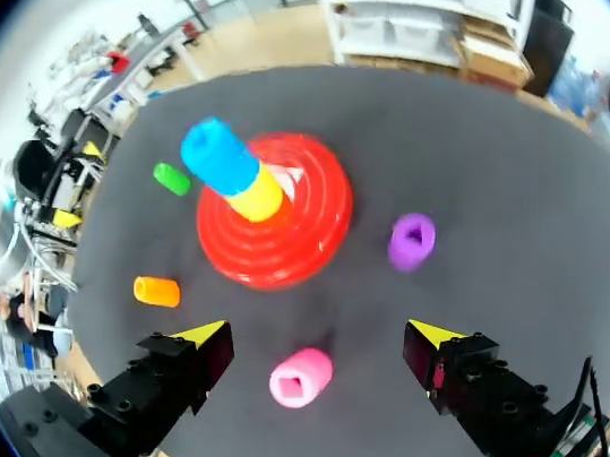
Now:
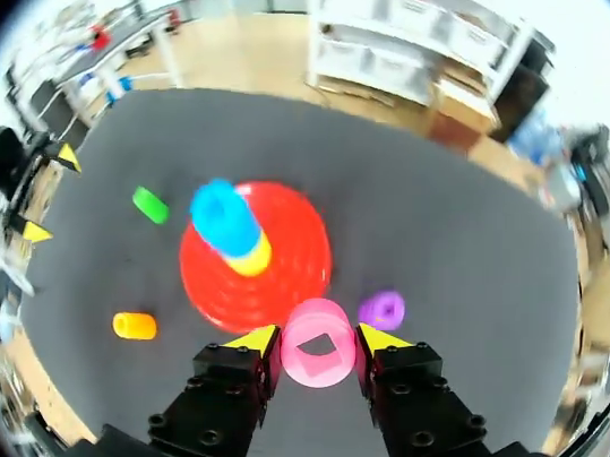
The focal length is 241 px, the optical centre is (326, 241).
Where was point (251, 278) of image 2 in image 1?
[263, 223]
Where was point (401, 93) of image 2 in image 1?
[429, 59]
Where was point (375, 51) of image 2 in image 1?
[393, 21]
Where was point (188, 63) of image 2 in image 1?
[214, 69]
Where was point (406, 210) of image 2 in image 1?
[435, 141]
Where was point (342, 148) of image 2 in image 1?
[356, 93]
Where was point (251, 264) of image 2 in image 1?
[258, 204]
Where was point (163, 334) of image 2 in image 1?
[185, 298]
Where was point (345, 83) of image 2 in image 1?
[373, 58]
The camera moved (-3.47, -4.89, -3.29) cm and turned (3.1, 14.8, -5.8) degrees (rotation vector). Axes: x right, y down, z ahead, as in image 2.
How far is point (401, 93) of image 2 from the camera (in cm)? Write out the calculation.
Match in image 1: (429, 59)
Lens distortion: too large to triangulate
Estimated depth ≈ 128.2 cm
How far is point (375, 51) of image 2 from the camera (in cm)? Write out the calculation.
Match in image 1: (393, 21)
Lens distortion: too large to triangulate
Estimated depth ≈ 108.3 cm
